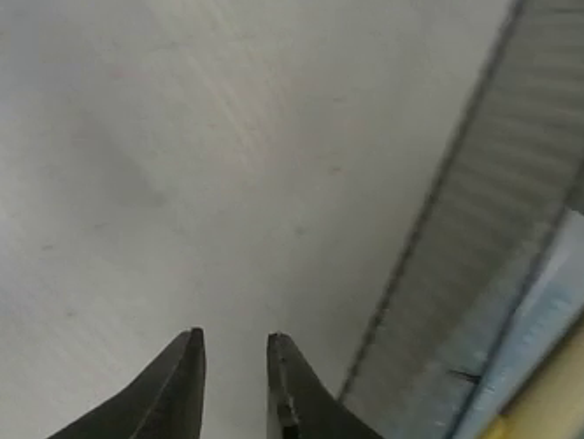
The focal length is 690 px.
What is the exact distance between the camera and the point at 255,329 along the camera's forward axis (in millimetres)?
237

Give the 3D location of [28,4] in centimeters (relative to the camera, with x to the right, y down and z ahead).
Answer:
(-7.2, -5.9, 18.9)

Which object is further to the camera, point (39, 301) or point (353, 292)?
point (353, 292)

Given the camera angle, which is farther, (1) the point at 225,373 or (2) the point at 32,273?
(1) the point at 225,373

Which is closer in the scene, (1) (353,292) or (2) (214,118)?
(2) (214,118)

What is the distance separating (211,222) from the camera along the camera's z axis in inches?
8.73

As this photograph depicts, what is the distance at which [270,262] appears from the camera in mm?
232

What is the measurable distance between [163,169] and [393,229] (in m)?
0.082

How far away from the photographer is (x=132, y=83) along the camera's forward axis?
0.203 meters

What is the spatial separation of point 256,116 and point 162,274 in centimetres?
5.9

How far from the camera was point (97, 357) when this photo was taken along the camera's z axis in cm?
22.4

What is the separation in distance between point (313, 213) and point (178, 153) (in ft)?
0.162

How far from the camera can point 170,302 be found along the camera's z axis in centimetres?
22.6

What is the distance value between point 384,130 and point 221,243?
65 millimetres

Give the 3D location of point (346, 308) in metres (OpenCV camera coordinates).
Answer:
(0.019, 0.032, 0.245)

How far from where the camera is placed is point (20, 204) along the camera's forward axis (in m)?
0.203

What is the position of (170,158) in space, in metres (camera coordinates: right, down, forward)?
(-0.037, -0.018, 0.212)

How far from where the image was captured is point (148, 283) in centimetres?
22.2

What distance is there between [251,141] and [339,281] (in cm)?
6.0

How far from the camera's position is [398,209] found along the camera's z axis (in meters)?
0.240

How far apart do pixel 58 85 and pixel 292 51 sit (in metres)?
0.070
